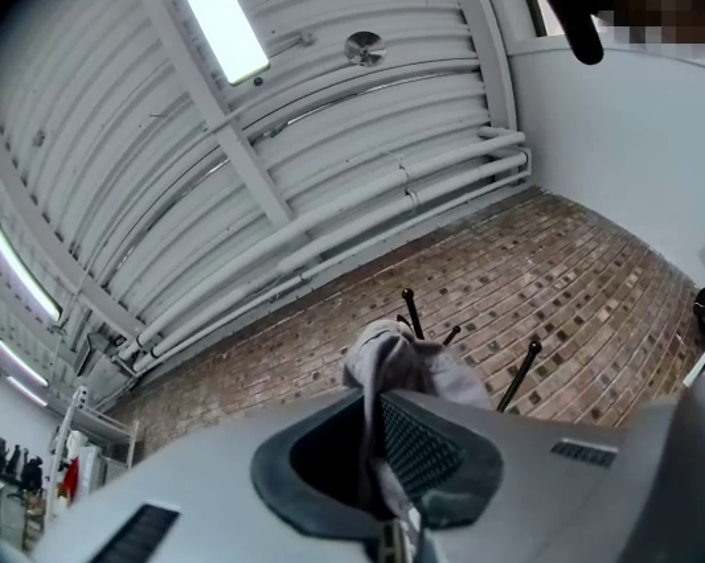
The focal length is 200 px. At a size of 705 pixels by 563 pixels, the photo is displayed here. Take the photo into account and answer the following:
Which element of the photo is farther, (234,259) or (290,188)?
(290,188)

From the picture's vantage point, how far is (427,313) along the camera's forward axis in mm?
851

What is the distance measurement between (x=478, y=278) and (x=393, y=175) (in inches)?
28.02

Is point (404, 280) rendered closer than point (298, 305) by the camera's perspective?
Yes

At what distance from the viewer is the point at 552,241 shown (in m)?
0.807

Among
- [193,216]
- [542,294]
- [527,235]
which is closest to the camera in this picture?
[542,294]

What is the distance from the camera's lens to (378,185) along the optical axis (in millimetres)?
1035

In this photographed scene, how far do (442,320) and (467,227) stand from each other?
752mm

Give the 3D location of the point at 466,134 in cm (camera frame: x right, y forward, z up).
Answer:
(88.0, 126.9, 121.4)

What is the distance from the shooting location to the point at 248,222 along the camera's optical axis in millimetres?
1313

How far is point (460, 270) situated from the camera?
3.115ft

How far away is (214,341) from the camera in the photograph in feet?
4.621

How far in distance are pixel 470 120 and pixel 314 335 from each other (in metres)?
1.932

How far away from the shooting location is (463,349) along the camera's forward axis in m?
0.663

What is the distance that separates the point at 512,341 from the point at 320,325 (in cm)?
90.8

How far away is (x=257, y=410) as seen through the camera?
82.0cm

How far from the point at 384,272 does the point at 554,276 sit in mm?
910

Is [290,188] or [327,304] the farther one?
[290,188]

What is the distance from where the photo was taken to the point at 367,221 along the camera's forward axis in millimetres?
1126

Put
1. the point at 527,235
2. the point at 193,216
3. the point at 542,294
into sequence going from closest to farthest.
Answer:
the point at 542,294 < the point at 527,235 < the point at 193,216

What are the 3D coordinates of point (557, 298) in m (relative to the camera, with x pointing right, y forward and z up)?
(0.876, 0.605, -0.055)

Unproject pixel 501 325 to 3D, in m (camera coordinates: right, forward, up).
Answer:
(0.593, 0.656, -0.171)

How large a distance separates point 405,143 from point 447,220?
63.0 centimetres
